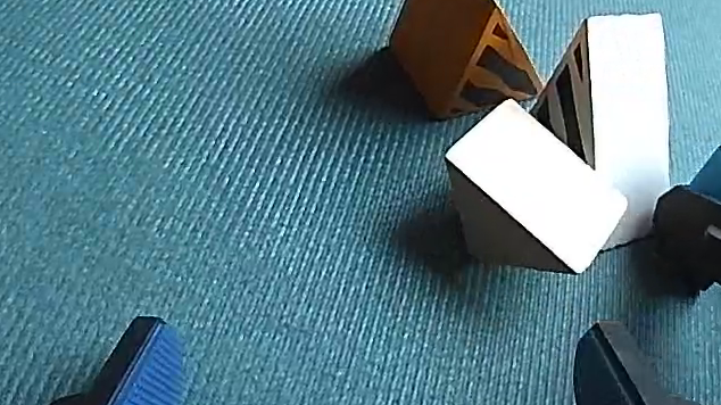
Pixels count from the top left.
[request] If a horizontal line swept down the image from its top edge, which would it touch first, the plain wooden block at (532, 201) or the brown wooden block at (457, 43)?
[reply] The brown wooden block.
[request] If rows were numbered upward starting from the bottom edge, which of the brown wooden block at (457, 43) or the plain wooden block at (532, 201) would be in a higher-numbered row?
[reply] The brown wooden block.
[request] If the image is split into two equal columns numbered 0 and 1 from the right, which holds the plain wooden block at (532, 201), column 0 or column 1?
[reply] Column 0.
